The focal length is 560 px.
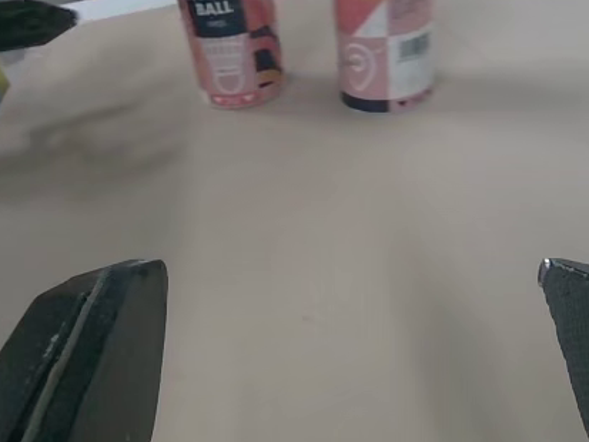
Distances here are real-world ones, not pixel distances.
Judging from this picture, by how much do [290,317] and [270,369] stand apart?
0.028 meters

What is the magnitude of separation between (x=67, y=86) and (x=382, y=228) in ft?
1.148

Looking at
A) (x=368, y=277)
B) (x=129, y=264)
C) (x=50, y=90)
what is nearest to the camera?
(x=129, y=264)

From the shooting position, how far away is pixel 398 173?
12.22 inches

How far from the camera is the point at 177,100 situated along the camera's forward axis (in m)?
0.432

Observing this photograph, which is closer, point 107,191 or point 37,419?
point 37,419

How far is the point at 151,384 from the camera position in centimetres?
8.6

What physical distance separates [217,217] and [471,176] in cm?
13.9

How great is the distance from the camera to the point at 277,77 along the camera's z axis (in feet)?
1.337

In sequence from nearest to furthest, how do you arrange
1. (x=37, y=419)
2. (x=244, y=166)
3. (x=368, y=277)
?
(x=37, y=419) < (x=368, y=277) < (x=244, y=166)

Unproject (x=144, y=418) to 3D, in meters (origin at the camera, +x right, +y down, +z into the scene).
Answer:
(-0.022, 0.029, 0.081)

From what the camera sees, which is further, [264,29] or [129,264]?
[264,29]

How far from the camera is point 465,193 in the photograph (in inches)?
11.28

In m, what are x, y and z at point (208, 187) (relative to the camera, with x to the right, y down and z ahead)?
(-0.050, -0.020, 0.331)

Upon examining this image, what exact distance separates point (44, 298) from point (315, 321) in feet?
0.553

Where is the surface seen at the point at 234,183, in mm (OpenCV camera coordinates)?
(-35, -22, 329)

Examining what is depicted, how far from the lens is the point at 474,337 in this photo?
21.3cm

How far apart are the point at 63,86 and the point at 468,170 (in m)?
0.368

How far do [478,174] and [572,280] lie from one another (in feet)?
0.708

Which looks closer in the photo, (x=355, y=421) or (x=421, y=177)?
(x=355, y=421)

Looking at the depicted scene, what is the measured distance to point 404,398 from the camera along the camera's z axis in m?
0.198

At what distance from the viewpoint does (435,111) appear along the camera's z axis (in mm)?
358

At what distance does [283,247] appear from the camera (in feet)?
0.906
